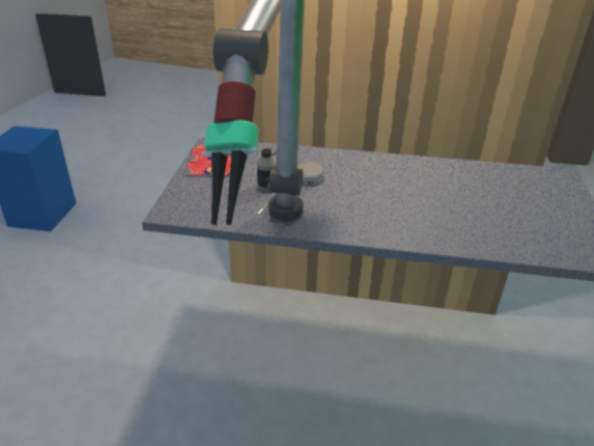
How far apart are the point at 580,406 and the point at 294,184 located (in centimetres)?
154.0

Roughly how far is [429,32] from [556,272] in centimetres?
93.1

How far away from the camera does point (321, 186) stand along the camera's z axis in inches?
61.66

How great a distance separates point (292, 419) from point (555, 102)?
4.872 feet

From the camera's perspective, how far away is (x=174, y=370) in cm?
216.5

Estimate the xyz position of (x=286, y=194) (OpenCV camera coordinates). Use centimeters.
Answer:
(-2.8, -7.6, 138.5)

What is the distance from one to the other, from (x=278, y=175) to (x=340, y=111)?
747 mm

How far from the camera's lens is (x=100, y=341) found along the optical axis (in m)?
2.277

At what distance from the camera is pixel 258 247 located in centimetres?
245.4

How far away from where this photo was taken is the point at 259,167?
149.2cm

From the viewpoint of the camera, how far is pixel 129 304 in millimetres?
2464

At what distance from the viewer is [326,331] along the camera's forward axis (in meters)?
2.364

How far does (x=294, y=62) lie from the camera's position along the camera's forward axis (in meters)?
1.218

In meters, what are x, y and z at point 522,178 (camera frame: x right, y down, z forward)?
(0.684, -0.135, 1.625)

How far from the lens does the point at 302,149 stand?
175.0 centimetres

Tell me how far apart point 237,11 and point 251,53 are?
3.645 ft

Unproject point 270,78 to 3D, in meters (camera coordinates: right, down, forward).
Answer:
(-0.102, -0.546, 1.971)
